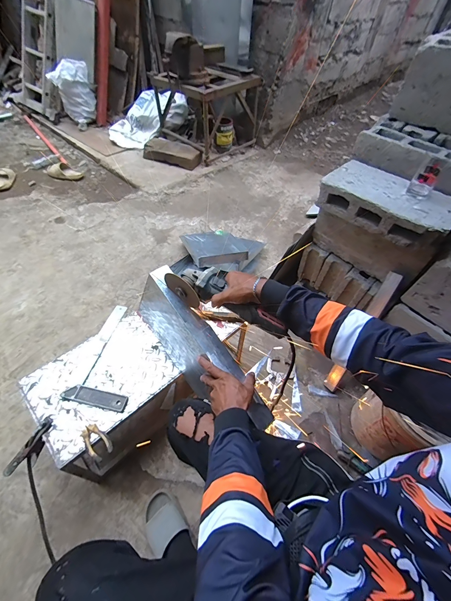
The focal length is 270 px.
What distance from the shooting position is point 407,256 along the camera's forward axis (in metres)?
0.901

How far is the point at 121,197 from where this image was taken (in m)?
1.948

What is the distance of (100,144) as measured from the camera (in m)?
2.343

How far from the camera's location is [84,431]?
70.4 centimetres

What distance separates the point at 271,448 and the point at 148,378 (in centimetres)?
43.9

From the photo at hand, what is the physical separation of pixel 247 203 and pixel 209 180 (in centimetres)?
42.0

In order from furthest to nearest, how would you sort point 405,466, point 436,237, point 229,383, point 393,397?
point 436,237
point 229,383
point 393,397
point 405,466

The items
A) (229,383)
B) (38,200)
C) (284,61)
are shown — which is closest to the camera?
(229,383)

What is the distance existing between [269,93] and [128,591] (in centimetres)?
293.7

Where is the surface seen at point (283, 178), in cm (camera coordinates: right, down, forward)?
(49.4, -104.3, 230.0)

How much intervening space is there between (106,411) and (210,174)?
201.1 cm

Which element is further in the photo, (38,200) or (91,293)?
(38,200)

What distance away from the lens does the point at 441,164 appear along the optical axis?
797 mm

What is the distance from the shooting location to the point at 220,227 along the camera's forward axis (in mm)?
1812

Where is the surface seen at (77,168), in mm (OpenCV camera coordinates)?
(-1162, -1035, 2121)

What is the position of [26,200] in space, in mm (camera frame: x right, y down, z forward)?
(-1367, -683, 1853)

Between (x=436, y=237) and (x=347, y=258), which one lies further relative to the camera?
(x=347, y=258)

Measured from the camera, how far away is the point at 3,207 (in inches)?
70.62

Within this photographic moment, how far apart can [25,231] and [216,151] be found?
1.601 meters

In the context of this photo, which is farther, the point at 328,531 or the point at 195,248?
the point at 195,248

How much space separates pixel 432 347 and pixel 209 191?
6.603 ft

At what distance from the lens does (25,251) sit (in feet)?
5.076

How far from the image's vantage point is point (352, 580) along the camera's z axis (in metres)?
0.247
